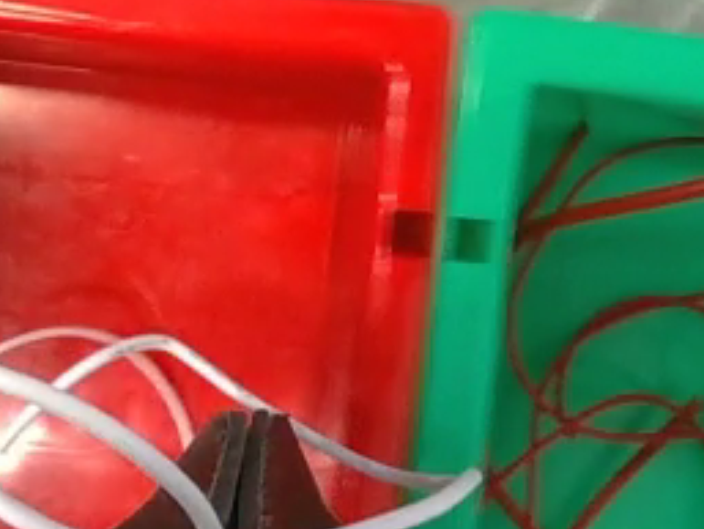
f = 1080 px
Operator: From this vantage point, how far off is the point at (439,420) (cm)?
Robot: 17.1 cm.
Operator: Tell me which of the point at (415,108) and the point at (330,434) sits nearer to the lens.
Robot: The point at (415,108).
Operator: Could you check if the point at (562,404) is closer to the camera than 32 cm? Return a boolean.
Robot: True
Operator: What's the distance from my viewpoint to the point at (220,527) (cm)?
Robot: 9.7 cm.
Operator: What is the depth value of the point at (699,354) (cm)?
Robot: 25.1 cm.
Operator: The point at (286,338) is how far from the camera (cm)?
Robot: 24.5 cm.
